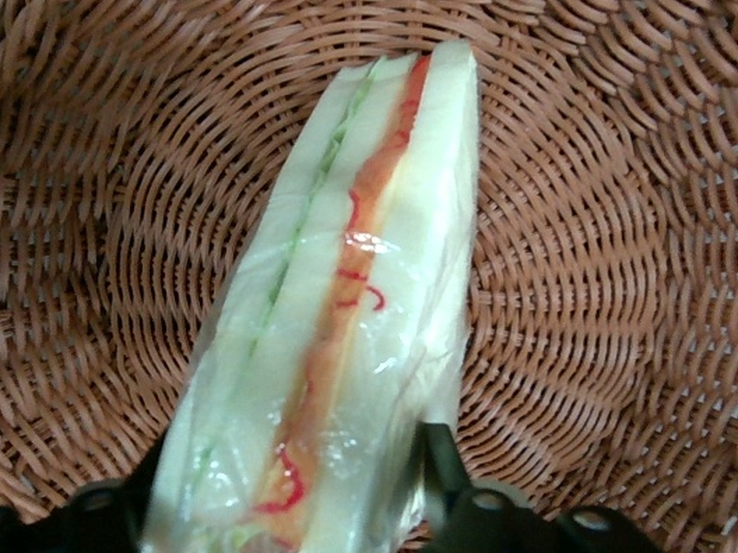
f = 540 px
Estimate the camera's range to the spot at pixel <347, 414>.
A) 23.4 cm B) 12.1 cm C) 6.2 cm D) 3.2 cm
B

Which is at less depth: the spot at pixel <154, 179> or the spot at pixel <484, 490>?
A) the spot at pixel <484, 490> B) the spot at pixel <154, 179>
A

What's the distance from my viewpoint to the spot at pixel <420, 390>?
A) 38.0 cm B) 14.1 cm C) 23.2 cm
B

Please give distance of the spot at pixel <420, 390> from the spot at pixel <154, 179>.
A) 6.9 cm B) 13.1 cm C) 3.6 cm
B

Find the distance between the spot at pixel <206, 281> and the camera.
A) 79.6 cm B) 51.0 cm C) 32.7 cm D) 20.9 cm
D

